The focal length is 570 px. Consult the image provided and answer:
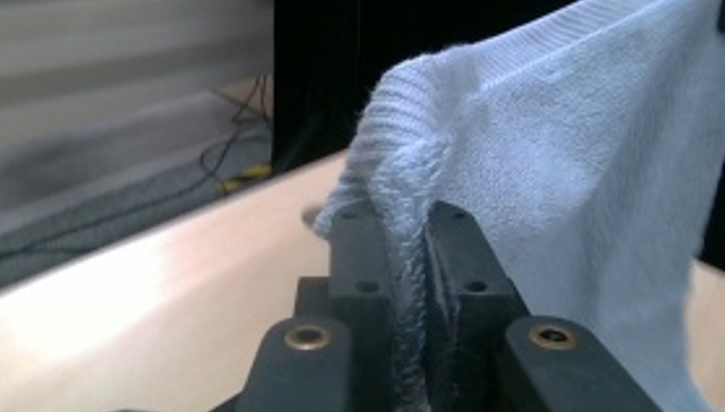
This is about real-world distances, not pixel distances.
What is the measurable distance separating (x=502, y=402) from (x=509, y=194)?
105mm

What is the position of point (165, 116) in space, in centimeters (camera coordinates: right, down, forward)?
(-75.3, -34.3, 213.9)

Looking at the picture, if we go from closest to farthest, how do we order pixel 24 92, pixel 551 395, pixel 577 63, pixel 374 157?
pixel 551 395 → pixel 374 157 → pixel 577 63 → pixel 24 92

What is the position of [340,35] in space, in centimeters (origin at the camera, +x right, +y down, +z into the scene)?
(-5.8, -43.3, 143.9)

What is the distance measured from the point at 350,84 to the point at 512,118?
133.5 centimetres

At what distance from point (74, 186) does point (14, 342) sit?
142.2 centimetres

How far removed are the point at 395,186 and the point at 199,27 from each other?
1.797m

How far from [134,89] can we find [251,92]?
681mm

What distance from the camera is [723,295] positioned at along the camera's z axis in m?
0.556

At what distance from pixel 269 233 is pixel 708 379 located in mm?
392

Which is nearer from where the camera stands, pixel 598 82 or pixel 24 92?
pixel 598 82

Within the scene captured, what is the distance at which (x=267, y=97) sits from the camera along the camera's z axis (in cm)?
226.0

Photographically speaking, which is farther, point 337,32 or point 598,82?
point 337,32

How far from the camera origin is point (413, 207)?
113 mm

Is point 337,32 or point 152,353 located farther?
point 337,32

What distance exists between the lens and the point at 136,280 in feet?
1.518

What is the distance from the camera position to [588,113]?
0.667 ft

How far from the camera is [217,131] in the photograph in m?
2.107

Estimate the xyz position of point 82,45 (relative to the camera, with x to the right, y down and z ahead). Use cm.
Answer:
(-73.8, -42.2, 146.3)

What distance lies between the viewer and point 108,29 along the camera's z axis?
150.4 centimetres

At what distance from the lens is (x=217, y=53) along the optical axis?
185.3cm

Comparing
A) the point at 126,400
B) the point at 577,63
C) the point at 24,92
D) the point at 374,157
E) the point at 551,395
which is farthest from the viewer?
the point at 24,92

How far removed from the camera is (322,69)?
4.963 feet
